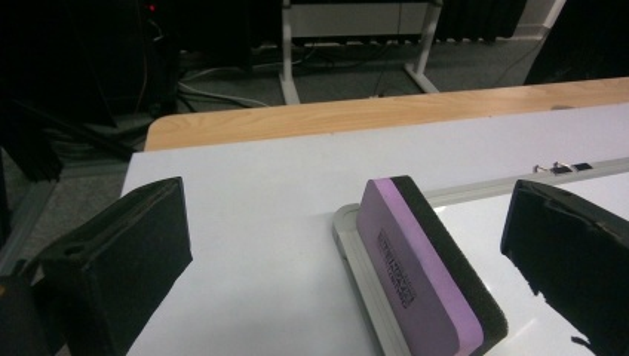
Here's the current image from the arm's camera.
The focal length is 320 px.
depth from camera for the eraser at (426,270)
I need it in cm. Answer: about 15.9 cm
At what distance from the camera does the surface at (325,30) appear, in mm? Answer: about 1609 mm
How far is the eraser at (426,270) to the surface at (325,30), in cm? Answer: about 165.0 cm
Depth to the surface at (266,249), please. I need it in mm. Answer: about 235 mm
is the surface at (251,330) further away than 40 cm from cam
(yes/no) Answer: no
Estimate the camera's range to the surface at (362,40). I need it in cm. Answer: about 208.6 cm
